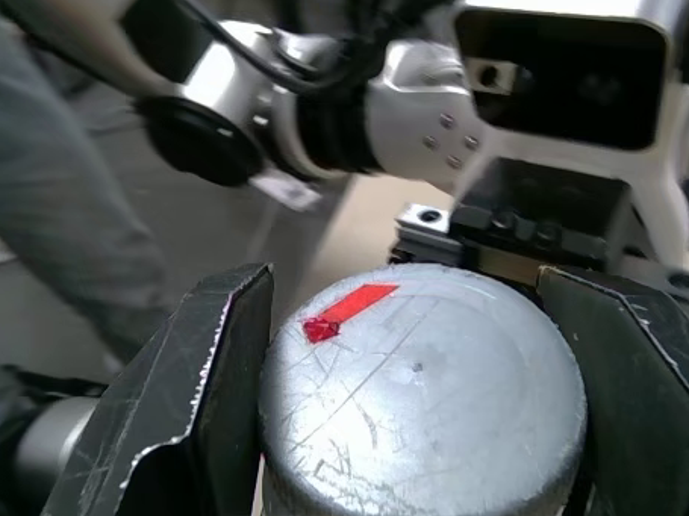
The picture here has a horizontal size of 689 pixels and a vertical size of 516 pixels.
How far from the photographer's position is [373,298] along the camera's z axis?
0.094 metres

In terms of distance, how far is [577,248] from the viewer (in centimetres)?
12.4

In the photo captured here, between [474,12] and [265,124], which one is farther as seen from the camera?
[265,124]

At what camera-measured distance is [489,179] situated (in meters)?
0.144

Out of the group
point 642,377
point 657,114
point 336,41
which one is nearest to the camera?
point 642,377

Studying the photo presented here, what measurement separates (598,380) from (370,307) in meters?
0.034

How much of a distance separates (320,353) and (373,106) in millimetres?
189

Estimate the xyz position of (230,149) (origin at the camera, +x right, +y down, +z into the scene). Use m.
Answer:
(-0.054, -0.053, 0.286)

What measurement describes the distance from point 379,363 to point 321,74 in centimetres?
21.1

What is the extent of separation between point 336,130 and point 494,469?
0.223 m

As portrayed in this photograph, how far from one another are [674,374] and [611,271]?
65mm

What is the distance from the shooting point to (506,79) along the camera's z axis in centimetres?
12.3

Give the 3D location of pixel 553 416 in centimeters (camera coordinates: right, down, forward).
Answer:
(2.6, 2.0, 7.5)

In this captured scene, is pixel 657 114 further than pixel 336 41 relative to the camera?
No

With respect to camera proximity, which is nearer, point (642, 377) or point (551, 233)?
point (642, 377)

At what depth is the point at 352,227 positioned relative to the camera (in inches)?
15.23

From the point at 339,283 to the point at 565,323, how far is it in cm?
3.6

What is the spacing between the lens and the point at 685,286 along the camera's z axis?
0.422ft

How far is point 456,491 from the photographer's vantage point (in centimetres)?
6.9

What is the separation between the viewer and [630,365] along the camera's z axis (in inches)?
2.81

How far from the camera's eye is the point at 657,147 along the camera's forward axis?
12.3cm

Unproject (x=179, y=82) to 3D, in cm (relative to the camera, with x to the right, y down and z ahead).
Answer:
(-7.7, -8.2, 27.6)

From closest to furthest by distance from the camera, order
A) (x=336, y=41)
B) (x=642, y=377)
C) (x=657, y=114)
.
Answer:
1. (x=642, y=377)
2. (x=657, y=114)
3. (x=336, y=41)
